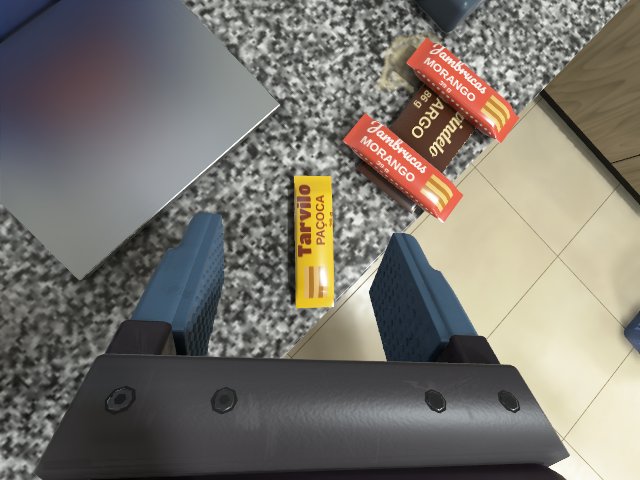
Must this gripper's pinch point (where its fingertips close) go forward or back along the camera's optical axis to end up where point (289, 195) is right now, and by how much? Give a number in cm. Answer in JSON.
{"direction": "forward", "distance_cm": 16.0}

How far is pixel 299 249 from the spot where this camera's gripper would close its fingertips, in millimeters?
142

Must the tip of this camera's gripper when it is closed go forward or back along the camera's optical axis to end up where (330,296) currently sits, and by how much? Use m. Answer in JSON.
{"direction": "forward", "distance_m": 0.148}

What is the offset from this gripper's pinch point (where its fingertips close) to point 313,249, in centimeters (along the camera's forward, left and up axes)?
(14.3, -0.1, -0.1)

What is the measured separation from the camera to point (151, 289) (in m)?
0.080

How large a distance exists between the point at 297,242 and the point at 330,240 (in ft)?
0.101

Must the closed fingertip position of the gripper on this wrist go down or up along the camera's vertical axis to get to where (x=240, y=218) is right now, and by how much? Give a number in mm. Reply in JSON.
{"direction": "up", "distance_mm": 28}

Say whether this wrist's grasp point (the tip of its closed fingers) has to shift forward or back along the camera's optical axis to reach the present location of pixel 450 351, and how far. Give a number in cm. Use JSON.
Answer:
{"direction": "back", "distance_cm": 4.6}

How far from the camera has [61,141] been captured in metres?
0.261

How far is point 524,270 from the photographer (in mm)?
1280

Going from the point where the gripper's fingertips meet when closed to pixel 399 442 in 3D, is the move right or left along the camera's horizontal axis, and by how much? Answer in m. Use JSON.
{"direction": "right", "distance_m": 0.022}

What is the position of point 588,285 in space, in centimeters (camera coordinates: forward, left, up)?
(131.3, -118.4, -20.1)

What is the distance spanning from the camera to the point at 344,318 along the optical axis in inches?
46.14

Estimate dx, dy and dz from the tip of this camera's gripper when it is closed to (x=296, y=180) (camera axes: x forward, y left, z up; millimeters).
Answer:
(153, 16, 65)

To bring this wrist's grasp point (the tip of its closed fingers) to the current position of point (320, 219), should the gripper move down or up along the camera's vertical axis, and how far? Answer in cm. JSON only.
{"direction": "up", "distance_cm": 2.7}

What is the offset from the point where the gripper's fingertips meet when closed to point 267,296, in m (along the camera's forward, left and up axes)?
(0.151, 0.043, -0.046)

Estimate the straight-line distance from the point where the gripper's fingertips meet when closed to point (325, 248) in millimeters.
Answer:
145

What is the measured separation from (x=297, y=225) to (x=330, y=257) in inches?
1.67

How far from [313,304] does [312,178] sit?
0.120 metres

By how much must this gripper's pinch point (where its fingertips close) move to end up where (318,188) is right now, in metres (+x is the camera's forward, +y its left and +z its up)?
(0.151, -0.005, 0.057)
